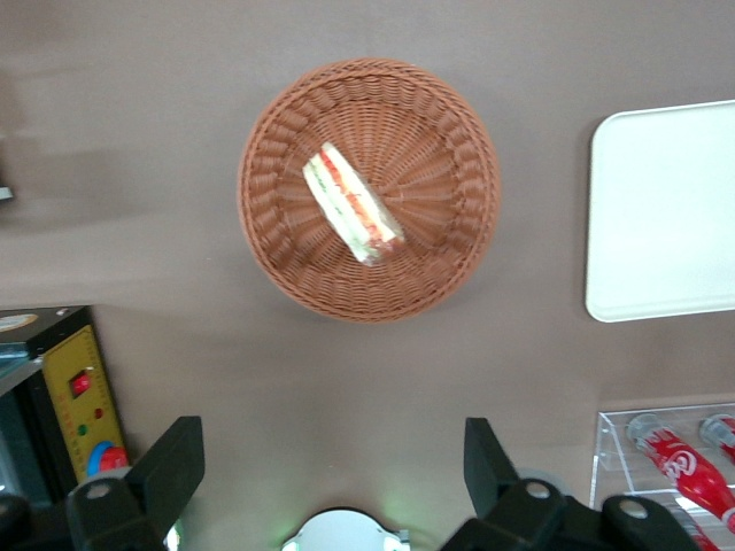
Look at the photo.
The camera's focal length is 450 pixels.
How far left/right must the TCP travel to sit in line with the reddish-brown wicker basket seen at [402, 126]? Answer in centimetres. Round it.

Close to 5 centimeters right.

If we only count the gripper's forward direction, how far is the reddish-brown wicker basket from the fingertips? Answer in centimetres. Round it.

Approximately 38 centimeters.

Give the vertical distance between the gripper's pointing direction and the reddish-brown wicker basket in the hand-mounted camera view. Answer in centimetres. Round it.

17 centimeters up.

